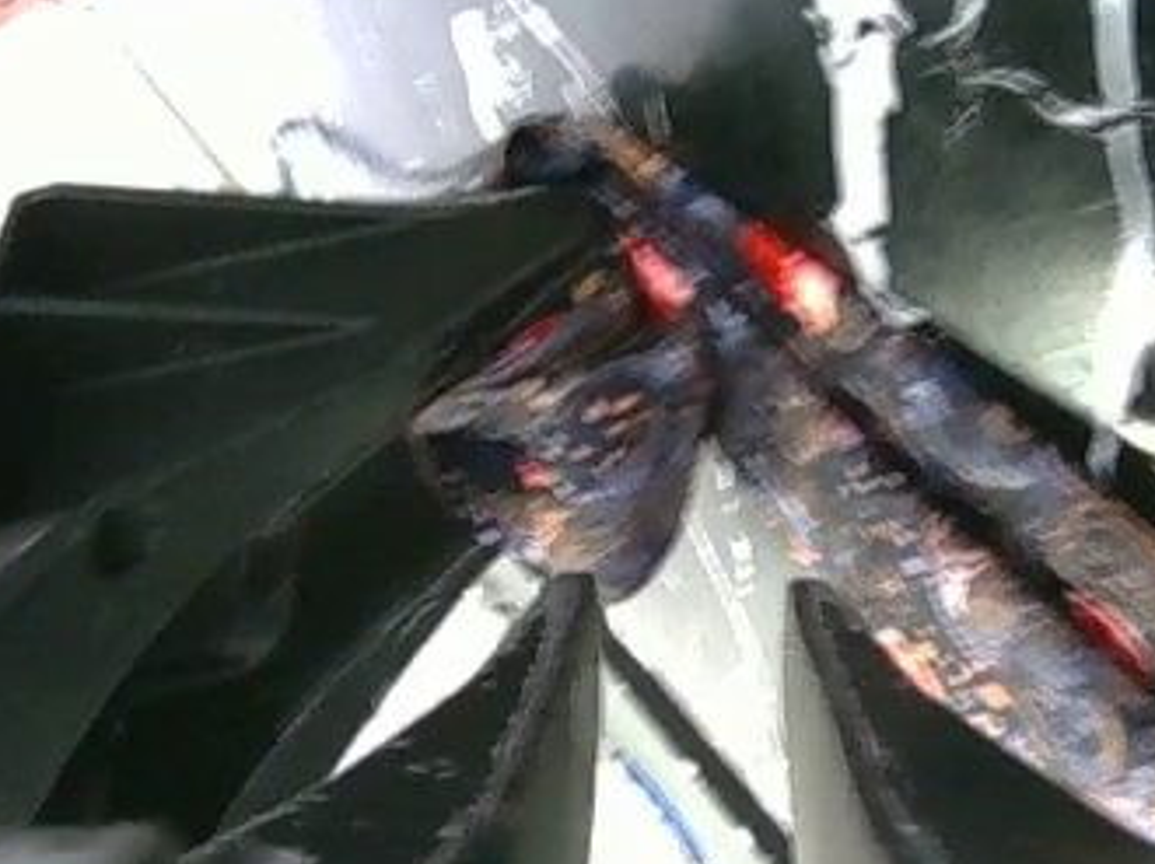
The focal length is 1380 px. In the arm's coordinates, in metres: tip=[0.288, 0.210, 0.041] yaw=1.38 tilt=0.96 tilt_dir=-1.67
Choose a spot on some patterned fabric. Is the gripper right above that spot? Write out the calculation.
Patterned fabric: pixel (827, 404)
Spot straight below the gripper: (906, 464)
Offset right in the image ≈ -0.015 m
Offset up in the image ≈ -0.005 m (as if seen from straight overhead; perspective puts the point's pixel above the landing spot)
Image right, in the arm's axes = (cos(yaw), sin(yaw)) = (cos(1.38), sin(1.38)) = (0.190, 0.982)
Image up, in the arm's axes = (-sin(yaw), cos(yaw)) = (-0.982, 0.190)
Move = offset right * image right + offset up * image up = -0.015 * (0.190, 0.982) + (-0.005) * (-0.982, 0.190) = (0.002, -0.016) m
Goal = tip + move = (0.288, 0.210) + (0.002, -0.016) = (0.290, 0.194) m
Length of the move = sqrt(0.002^2 + (-0.016)^2) = 0.016 m
Lined up (within 0.02 m)? 0.016 < 0.02, so yes
